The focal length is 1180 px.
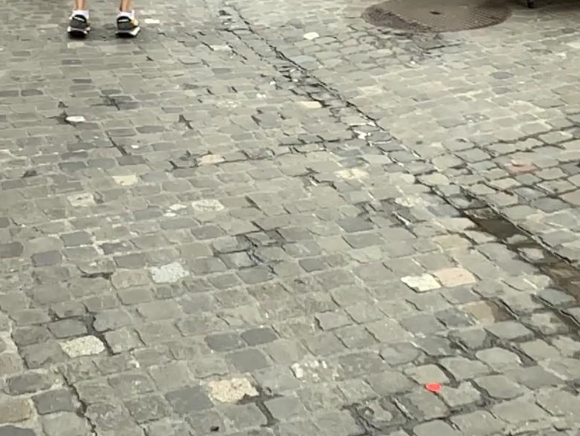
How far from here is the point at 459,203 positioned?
12.1 ft

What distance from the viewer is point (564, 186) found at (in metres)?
3.80

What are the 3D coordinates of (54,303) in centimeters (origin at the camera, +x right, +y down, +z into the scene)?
(-60, 22, 302)

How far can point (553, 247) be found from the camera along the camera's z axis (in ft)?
11.2

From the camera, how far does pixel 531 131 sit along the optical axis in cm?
425

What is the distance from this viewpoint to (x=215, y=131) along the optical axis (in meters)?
4.27

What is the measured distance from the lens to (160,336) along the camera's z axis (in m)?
2.87

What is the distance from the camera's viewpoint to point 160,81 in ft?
15.7

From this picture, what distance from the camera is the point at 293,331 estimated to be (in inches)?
115

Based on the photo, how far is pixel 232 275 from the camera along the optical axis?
10.5ft
